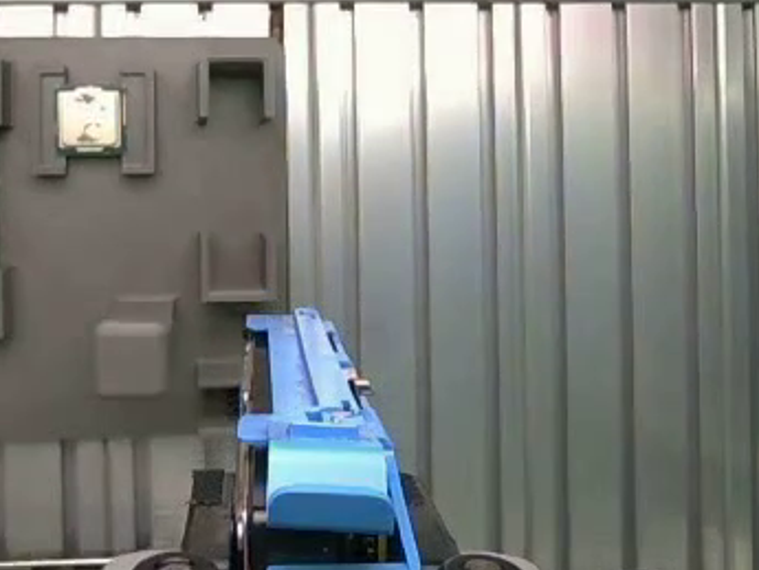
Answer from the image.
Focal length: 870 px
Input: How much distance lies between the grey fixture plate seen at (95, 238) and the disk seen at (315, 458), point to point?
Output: ~0.359 m
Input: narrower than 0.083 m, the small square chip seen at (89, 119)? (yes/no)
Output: yes
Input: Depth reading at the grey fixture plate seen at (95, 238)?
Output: ~0.470 m
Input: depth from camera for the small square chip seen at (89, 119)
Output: ~0.460 m
